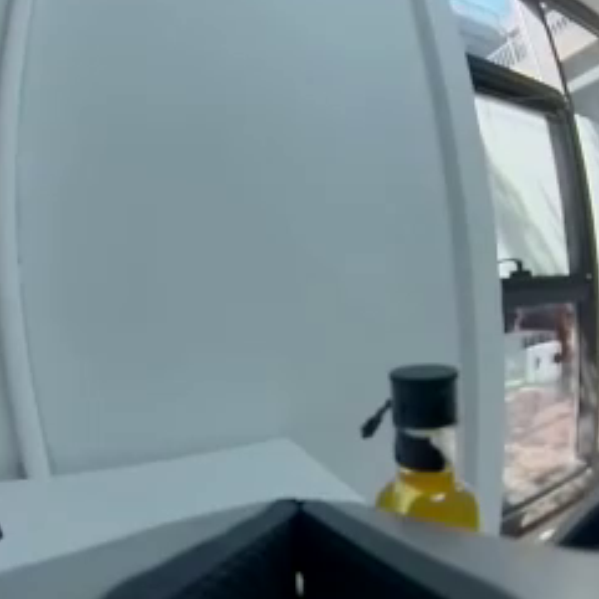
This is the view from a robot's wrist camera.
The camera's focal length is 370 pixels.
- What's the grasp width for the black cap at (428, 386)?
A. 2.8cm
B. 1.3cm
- A.
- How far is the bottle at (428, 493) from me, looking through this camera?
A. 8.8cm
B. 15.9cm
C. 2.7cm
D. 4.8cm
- B.
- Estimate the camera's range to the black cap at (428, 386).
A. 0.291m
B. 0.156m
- B.
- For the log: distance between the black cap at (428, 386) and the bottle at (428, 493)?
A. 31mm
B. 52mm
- B.
